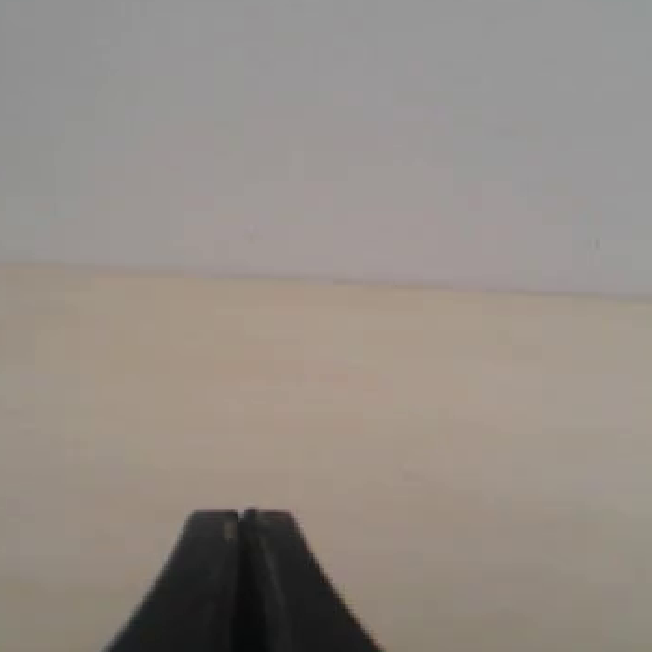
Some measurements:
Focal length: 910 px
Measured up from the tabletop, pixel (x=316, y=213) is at five centimetres.
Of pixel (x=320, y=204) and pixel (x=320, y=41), pixel (x=320, y=41) is higher.
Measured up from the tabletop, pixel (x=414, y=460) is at zero centimetres.
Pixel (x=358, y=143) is eleven centimetres above the tabletop.
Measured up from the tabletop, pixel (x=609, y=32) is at nineteen centimetres.
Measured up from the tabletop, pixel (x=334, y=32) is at eighteen centimetres.
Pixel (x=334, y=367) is zero centimetres above the tabletop.
